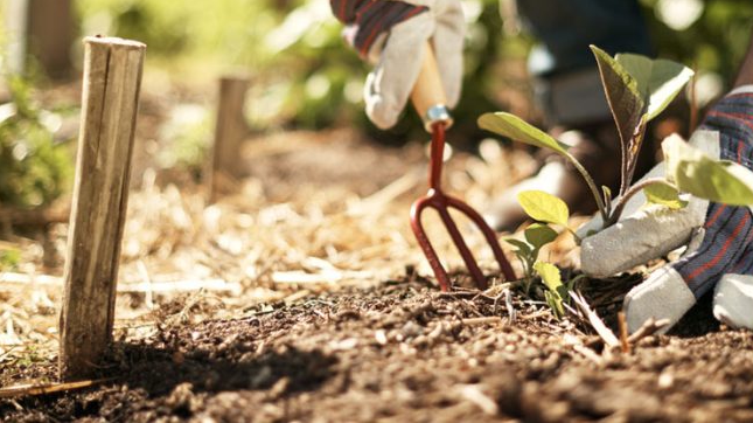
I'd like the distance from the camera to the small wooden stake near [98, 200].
82.3 cm
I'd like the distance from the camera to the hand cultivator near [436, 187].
96.6 cm
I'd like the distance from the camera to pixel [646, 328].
80.7 cm
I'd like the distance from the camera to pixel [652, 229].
85.0 cm
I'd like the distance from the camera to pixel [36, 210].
123.8 cm
